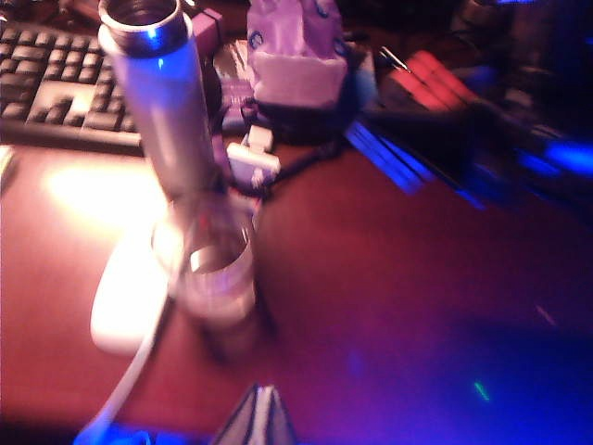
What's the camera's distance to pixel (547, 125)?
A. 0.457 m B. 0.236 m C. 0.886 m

B

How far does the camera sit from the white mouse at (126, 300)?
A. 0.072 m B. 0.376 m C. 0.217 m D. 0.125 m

B

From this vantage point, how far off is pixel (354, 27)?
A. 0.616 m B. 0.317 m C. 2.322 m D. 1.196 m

A

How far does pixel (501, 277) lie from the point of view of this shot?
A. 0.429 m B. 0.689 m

A

